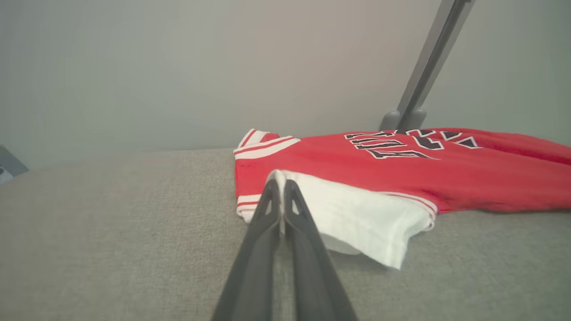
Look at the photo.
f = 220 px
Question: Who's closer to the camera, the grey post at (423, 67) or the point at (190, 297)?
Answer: the point at (190, 297)

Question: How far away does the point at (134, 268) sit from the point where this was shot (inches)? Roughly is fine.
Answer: 6 inches

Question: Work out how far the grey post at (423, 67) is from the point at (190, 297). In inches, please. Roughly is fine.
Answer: 22 inches

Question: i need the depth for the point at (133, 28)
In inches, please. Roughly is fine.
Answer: 13 inches

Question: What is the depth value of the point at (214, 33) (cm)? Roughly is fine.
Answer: 36 centimetres

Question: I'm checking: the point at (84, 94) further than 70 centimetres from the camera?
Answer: no

